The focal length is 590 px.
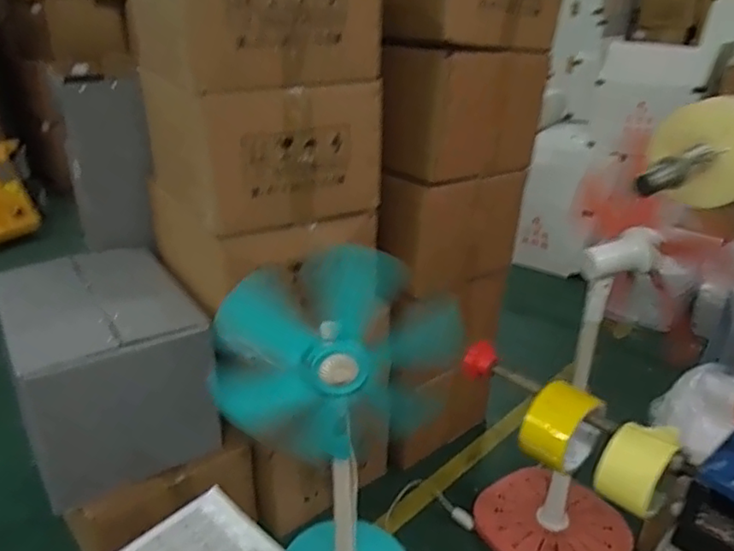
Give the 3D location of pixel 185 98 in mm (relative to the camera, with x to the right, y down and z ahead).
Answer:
(-311, -303, 1006)

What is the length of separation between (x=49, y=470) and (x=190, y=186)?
0.57 m

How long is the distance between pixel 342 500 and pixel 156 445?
0.38m

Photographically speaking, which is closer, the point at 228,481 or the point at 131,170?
the point at 228,481

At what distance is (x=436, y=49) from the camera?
1119 mm

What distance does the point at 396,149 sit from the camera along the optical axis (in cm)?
116.5

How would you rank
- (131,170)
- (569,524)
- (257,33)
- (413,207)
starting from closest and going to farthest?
(257,33), (413,207), (569,524), (131,170)

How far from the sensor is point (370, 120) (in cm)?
111.0

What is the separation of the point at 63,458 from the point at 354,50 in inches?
35.31

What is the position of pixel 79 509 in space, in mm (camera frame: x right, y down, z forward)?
(-535, 435, 1084)

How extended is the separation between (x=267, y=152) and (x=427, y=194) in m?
0.36

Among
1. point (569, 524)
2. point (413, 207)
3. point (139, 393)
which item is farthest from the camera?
point (569, 524)

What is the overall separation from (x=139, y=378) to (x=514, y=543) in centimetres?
87.3

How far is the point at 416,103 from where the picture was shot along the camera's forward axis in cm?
112.9

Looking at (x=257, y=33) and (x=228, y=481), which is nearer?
(x=257, y=33)

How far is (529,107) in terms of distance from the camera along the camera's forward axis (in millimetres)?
1324

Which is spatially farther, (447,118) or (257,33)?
(447,118)

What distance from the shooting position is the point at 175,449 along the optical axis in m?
1.17

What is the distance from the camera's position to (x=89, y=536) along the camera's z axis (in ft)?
3.62

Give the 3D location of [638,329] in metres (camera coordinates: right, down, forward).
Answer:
(0.934, 0.187, 2.100)

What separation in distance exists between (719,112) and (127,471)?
1105 mm

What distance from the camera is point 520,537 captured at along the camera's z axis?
1326mm

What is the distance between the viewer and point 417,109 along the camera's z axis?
113.3 cm
